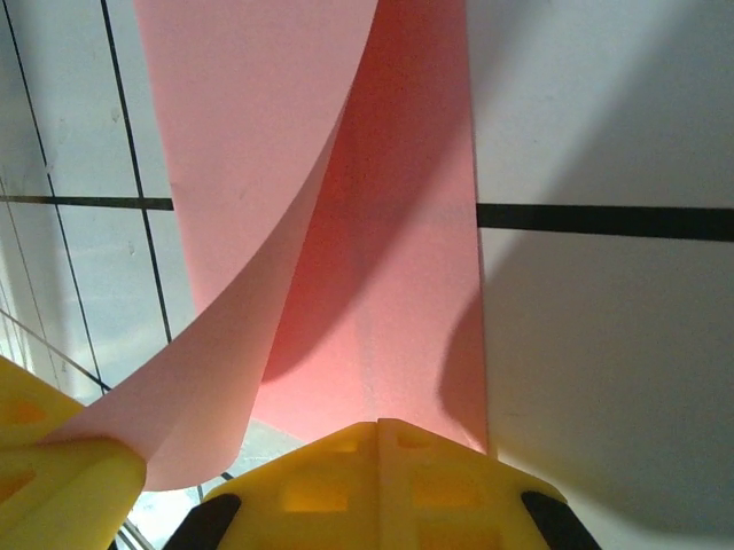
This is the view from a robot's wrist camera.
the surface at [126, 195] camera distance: 16cm.
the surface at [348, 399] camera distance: 11cm.
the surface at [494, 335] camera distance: 8cm.
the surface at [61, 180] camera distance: 21cm.
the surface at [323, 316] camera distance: 11cm.
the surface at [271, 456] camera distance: 14cm.
